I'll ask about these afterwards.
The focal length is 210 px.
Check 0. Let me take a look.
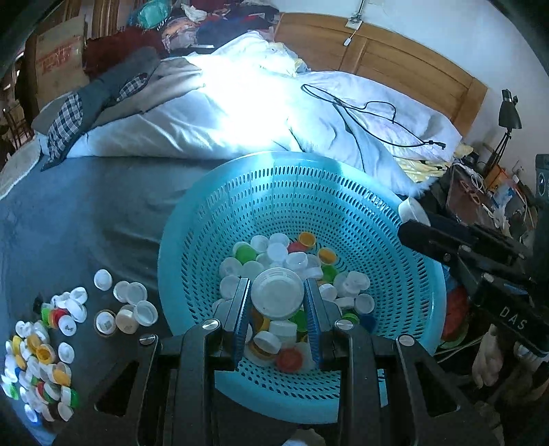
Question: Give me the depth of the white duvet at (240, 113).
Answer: Around 49 cm.

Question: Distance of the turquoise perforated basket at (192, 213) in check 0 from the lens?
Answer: The turquoise perforated basket at (192, 213) in check 0 sits about 23 cm away.

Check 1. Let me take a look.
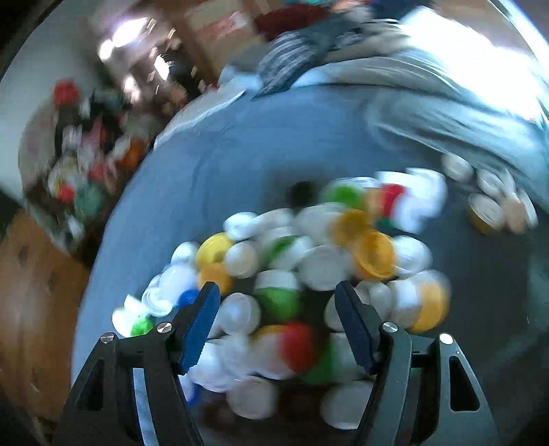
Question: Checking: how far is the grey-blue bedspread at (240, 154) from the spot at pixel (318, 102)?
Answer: Approximately 23 cm.

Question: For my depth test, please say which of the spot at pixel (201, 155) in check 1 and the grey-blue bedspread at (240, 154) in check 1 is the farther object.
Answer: The spot at pixel (201, 155) in check 1 is the more distant one.

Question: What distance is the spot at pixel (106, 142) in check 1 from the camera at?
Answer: Roughly 105 cm from the viewpoint.

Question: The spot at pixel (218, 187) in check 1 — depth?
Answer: Looks like 28 cm.

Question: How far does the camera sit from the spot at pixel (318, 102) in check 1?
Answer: It's 39 cm away.

